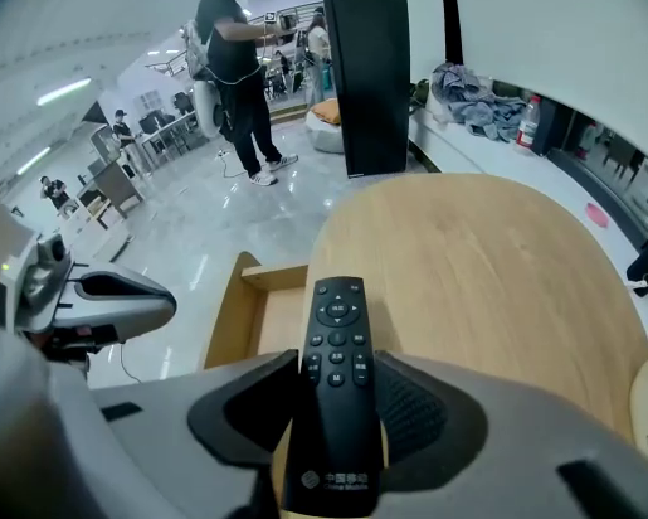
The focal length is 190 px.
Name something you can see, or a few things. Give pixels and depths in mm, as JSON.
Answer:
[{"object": "black rectangular remote control", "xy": [336, 319], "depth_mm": 129}]

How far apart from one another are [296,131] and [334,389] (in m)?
2.850

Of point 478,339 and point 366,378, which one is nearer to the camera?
point 366,378

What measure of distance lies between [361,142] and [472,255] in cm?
109.0

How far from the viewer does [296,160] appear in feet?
5.170

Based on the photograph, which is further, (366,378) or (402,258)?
(402,258)

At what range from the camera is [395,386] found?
0.259 feet

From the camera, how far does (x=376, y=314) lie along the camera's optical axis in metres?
0.173

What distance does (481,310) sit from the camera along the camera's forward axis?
148mm

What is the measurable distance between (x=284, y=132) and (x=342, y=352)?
2.940 m

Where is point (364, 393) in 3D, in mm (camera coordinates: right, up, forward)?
(23, -79, 96)

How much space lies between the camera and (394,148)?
1.025 metres

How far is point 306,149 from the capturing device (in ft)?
5.649

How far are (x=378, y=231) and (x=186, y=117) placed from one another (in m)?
4.743

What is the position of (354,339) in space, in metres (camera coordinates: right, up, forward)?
(0.020, -0.053, 0.118)

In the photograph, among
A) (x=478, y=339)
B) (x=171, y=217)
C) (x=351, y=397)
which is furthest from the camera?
(x=171, y=217)

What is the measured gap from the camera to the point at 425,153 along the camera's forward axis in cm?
106.6

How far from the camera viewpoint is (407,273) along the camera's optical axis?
0.633 feet
